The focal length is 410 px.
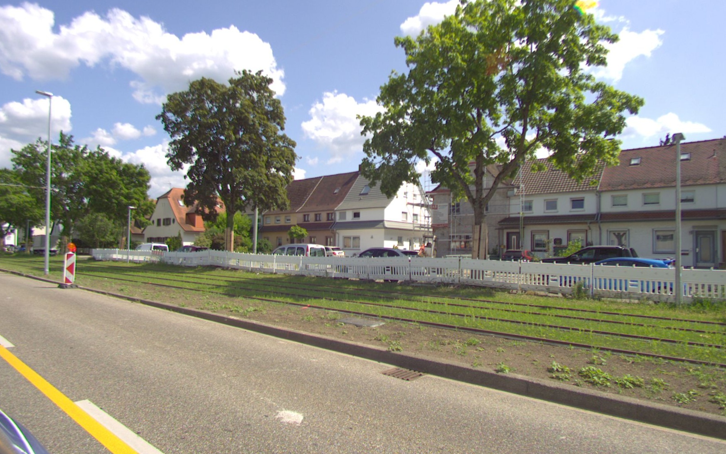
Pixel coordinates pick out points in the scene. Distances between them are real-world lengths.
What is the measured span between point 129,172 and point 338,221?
20.5 metres

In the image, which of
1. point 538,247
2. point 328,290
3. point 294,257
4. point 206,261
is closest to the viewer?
point 328,290

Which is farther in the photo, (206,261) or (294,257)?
(206,261)

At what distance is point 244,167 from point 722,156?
3068 cm

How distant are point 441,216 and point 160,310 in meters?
28.1

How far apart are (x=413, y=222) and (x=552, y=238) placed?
1117 cm

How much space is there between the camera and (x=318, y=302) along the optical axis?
11907mm

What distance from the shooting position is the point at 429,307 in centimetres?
1101

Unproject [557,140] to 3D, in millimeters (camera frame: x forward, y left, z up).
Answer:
(16353, -7550, 3262)

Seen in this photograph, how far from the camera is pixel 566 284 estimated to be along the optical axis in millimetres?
13365

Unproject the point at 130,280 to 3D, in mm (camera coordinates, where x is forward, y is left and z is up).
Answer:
(18603, 10617, -2387)

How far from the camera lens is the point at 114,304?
1081cm

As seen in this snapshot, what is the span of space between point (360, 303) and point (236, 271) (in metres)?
15.0

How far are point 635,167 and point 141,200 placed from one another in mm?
40170

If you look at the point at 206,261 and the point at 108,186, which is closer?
the point at 206,261

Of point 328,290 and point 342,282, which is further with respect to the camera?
point 342,282

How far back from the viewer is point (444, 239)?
3630 centimetres

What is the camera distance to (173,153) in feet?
92.0

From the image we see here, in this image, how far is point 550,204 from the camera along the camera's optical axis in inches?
1303

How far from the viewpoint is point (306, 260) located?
20629 mm

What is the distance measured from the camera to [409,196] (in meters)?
44.2

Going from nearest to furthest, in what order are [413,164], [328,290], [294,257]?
[328,290] < [413,164] < [294,257]

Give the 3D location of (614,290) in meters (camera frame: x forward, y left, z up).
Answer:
(13.14, -7.86, -1.93)
